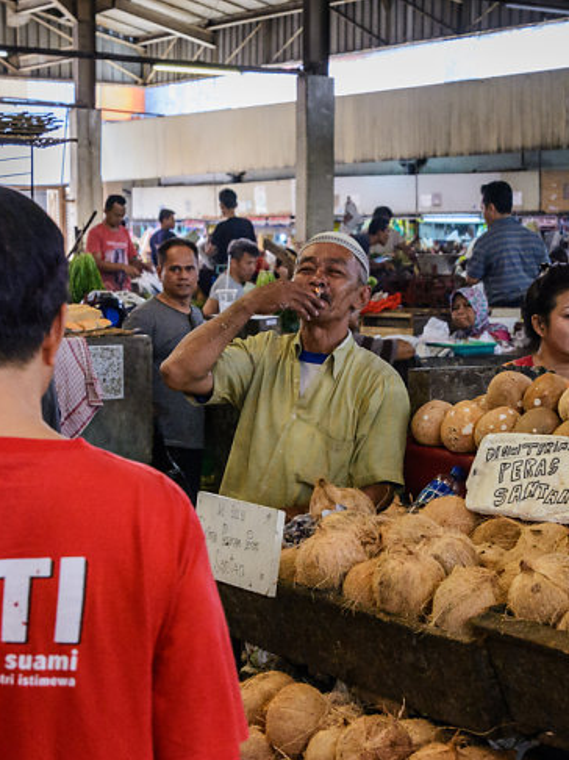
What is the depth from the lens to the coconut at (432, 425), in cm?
380.7
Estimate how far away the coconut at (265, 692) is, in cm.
316.4
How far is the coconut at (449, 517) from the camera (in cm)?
325.0
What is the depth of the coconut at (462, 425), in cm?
365.6
